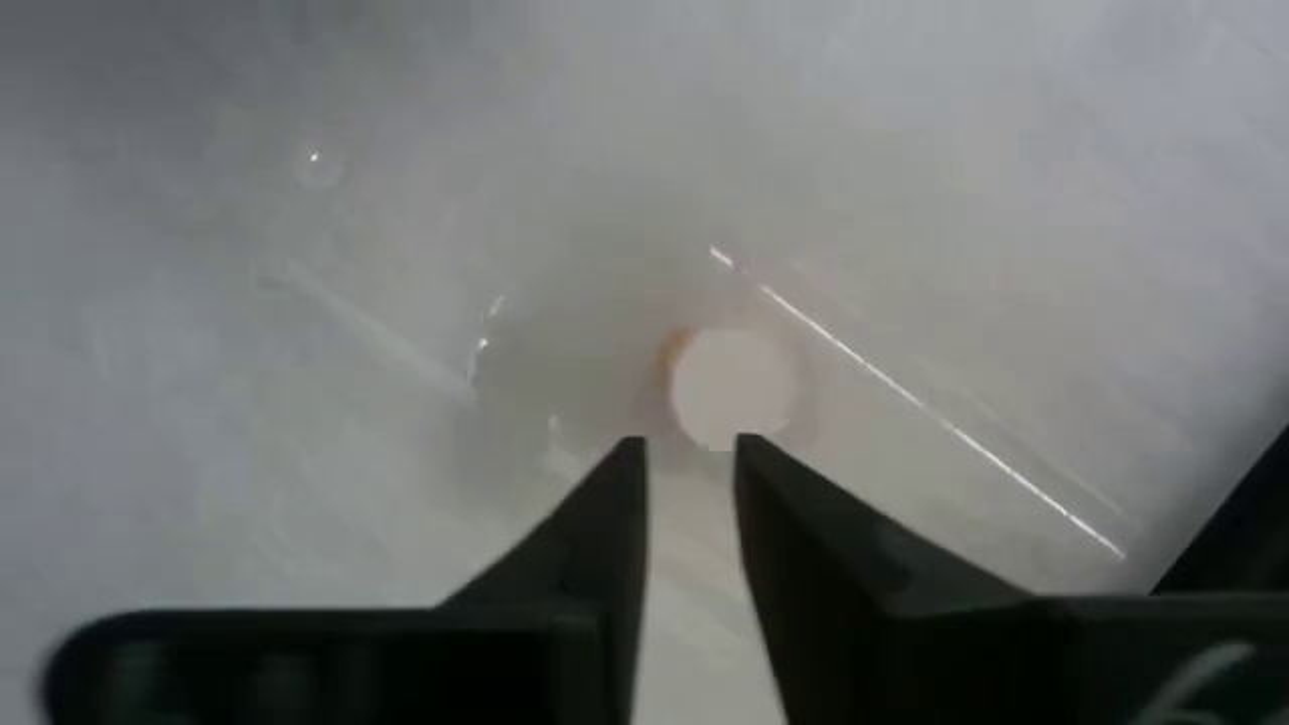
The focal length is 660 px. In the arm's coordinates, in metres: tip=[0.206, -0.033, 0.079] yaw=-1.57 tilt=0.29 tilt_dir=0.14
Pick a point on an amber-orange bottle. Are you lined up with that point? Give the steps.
Amber-orange bottle: pixel (736, 389)
Where the gripper would land: (695, 438)
Offset right in the image: about 0.009 m
Offset up in the image: about 0.010 m
Image right, in the arm's axes = (cos(yaw), sin(yaw)) = (cos(-1.57), sin(-1.57)) = (0.001, -1.000)
Image up, in the arm's axes = (-sin(yaw), cos(yaw)) = (1.000, 0.001)
Move = offset right * image right + offset up * image up = 0.009 * (0.001, -1.000) + 0.010 * (1.000, 0.001) = (0.010, -0.009) m
Target = tip + move = (0.206, -0.033) + (0.010, -0.009) = (0.216, -0.042) m
Distance to move = sqrt(0.010^2 + (-0.009)^2) = 0.013 m
Lined up (within 0.02 m)? 0.013 < 0.02, so yes
